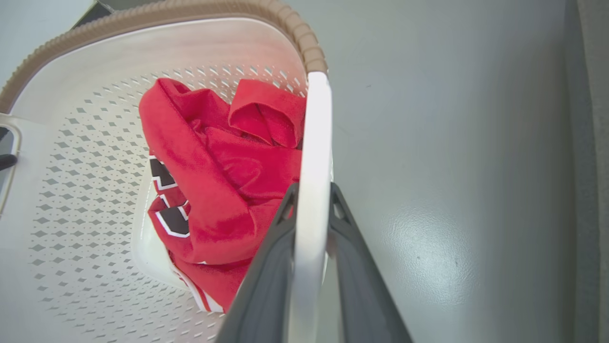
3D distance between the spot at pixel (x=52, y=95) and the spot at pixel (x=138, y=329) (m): 0.20
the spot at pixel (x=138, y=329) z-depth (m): 0.18
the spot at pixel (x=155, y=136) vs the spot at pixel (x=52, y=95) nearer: spot at pixel (x=155, y=136)
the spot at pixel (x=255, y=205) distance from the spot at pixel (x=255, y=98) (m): 0.07
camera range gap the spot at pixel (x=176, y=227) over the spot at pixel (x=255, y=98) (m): 0.03
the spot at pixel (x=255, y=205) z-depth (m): 0.17
